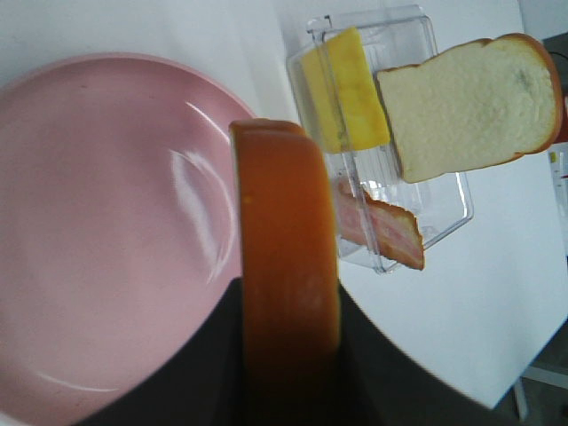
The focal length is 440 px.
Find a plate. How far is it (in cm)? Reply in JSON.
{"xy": [119, 224], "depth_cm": 26.4}
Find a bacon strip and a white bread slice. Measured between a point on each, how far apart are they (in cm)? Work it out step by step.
Bacon strip: pixel (395, 225), depth ≈ 30.1 cm
White bread slice: pixel (477, 106), depth ≈ 35.5 cm
Difference in the image plane ≈ 12.2 cm
Depth difference = 35.5 − 30.1 = 5.4 cm
Total distance = √(difference in the image plane² + depth difference²) = √(12.2² + 5.4²) = 13.3 cm
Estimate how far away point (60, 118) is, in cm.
24.6
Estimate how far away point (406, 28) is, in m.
0.400
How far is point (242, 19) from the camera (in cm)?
33.0
